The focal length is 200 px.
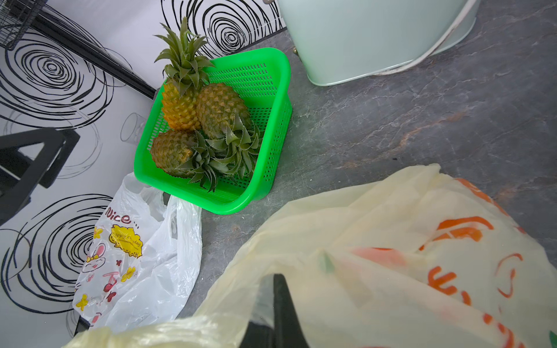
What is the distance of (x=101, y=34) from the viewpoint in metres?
0.586

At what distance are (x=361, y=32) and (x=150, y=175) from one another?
1.512ft

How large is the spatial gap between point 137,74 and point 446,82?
895 millimetres

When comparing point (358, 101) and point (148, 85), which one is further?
point (148, 85)

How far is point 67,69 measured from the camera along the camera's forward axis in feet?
1.920

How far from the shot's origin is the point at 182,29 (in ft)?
1.126

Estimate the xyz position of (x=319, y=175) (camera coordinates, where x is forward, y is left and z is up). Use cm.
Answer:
(32.4, -7.8, -0.3)

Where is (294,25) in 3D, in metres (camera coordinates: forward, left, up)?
(0.259, -0.028, 0.184)

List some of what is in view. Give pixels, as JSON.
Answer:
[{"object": "yellow film", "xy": [376, 271]}]

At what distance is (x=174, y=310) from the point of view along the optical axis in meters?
0.395

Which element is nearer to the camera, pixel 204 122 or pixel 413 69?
pixel 413 69

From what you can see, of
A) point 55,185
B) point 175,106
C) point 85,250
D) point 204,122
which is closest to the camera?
point 204,122

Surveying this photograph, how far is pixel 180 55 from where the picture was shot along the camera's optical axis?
36.1 centimetres

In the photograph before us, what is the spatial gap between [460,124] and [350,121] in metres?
0.135

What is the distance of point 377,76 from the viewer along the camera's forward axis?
1.046 ft

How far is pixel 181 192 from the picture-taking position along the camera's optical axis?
340 mm

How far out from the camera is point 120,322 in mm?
394

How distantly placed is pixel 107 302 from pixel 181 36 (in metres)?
0.535
